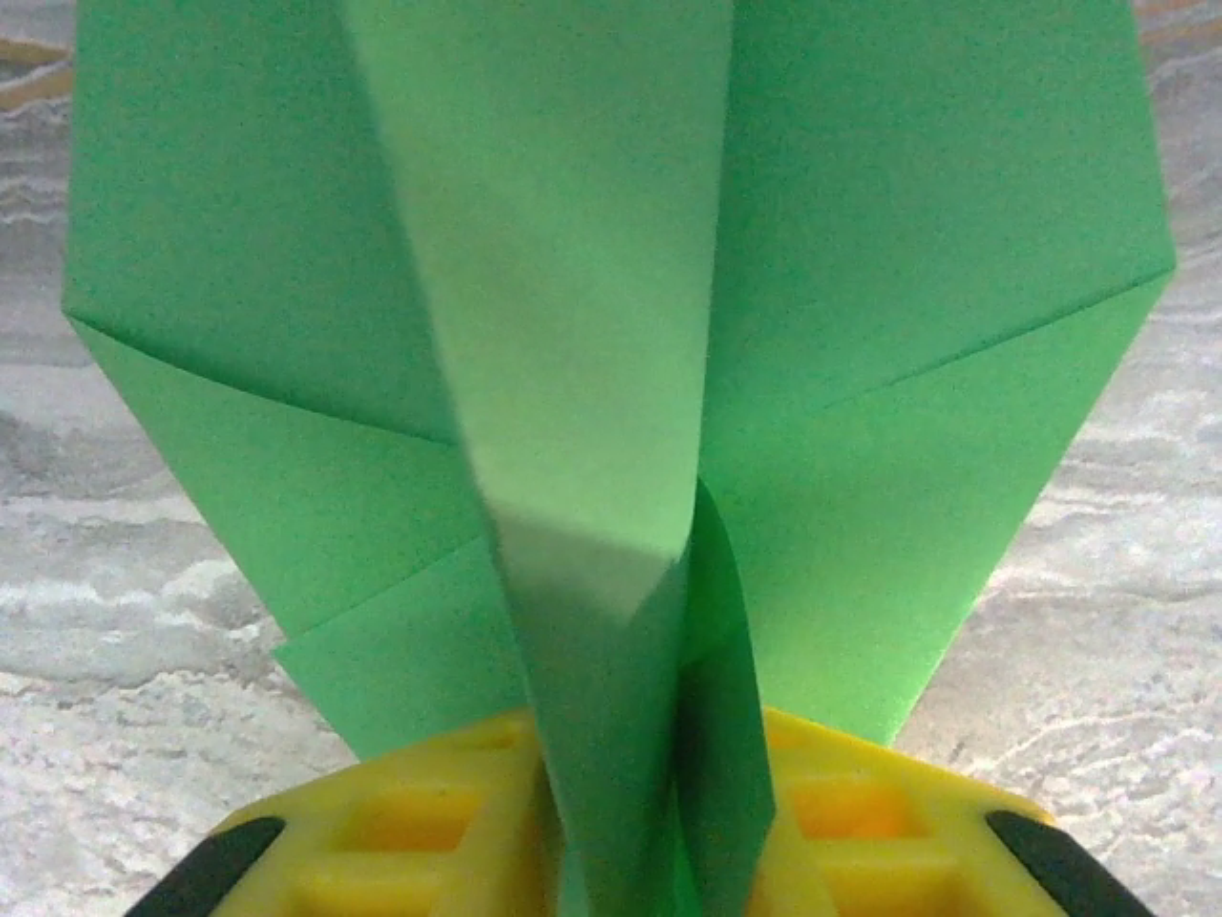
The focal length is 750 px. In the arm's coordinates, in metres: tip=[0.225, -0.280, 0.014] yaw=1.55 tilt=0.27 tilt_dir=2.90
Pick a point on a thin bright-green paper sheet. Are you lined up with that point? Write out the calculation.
Thin bright-green paper sheet: at (363, 325)
Where the gripper would land: (630, 741)
Error right in the image ≈ -0.029 m
Error up in the image ≈ 0.051 m
Image right, in the arm's axes = (cos(yaw), sin(yaw)) = (cos(1.55), sin(1.55)) = (0.021, 1.000)
Image up, in the arm's axes = (-sin(yaw), cos(yaw)) = (-1.000, 0.021)
Move = error right × image right + error up × image up = -0.029 × (0.021, 1.000) + 0.051 × (-1.000, 0.021) = (-0.052, -0.028) m
Target = tip + move = (0.225, -0.280) + (-0.052, -0.028) = (0.173, -0.308) m
Length of the move = √((-0.052)² + (-0.028)²) = 0.059 m
Lined up (within 0.02 m)? 0.059 ≥ 0.02, so no
